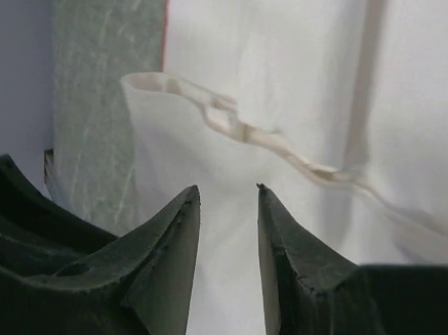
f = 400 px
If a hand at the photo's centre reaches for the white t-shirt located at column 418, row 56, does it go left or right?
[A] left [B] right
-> B
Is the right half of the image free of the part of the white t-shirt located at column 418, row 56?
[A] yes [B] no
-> B
